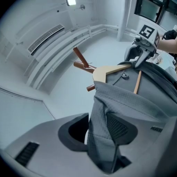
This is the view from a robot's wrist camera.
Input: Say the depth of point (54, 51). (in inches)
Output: 30.0
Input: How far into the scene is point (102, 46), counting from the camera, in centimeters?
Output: 108.3
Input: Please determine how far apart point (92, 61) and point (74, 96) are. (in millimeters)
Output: 723
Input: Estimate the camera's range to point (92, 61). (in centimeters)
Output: 93.6
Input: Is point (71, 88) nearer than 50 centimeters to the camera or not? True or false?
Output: False
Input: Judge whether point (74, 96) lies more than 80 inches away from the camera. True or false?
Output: False
